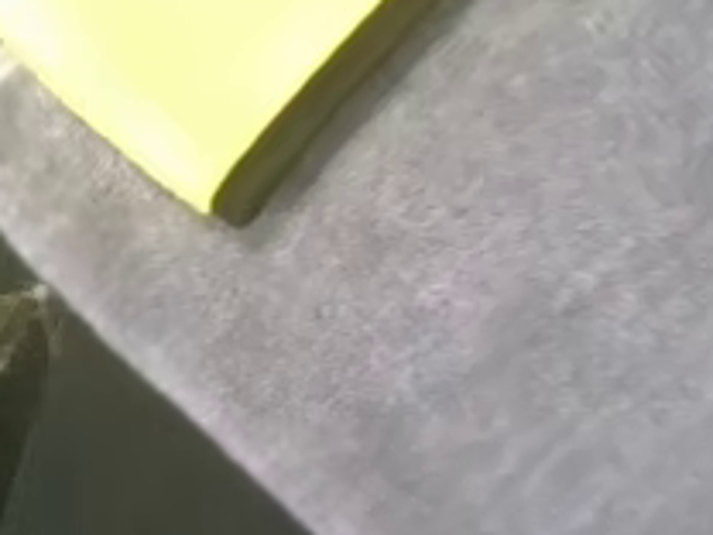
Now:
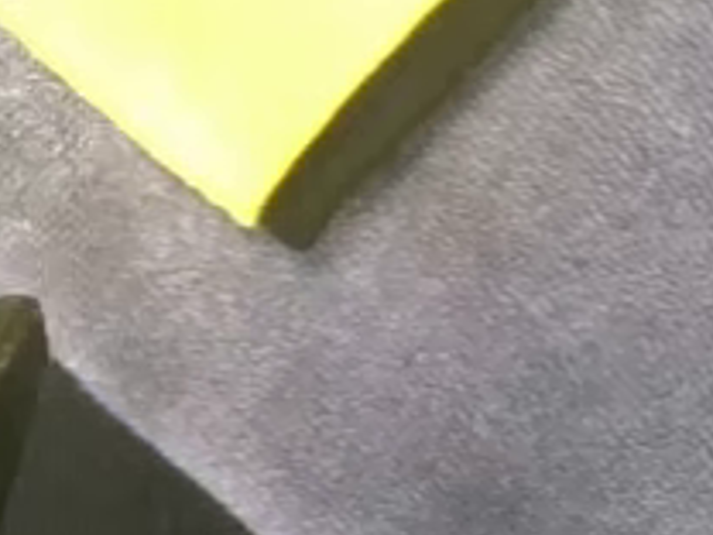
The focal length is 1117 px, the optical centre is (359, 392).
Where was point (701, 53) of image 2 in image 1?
[508, 98]
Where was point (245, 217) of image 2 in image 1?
[203, 209]
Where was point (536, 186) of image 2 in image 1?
[400, 188]
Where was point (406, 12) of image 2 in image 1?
[300, 70]
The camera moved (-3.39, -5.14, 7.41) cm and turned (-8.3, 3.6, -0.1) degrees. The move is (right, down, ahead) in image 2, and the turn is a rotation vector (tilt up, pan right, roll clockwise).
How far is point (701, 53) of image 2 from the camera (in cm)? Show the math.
Same point in image 1: (508, 98)
Lens distortion: small
Without the rotation = (508, 98) rotated by (8.3, -3.6, 0.1) degrees = (443, -80)
Disparity in x = 443 - 701 = -258 px
Pixels from centre = 443 - 359 = 84 px
Depth = (focal length * move right - pixels from centre * move ahead) / disparity = (1117 * (-3.39) - 84 * 7.41) / (-258) = (-3786.63 - 622.44) / (-258) = -4409.07 / (-258) = 17.1 cm
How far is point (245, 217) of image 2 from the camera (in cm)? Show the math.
Same point in image 1: (203, 209)
Lens distortion: small
Without the rotation = (203, 209) rotated by (8.3, -3.6, 0.1) degrees = (124, 34)
Disparity in y = 34 - 217 = -183 px
Pixels from centre = 34 - 392 = -358 px
Depth = (focal length * move down - pixels from centre * move ahead) / disparity = (1117 * (-5.14) - (-358) * 7.41) / (-183) = (-5741.38 - (-2652.78)) / (-183) = -3088.6 / (-183) = 16.9 cm
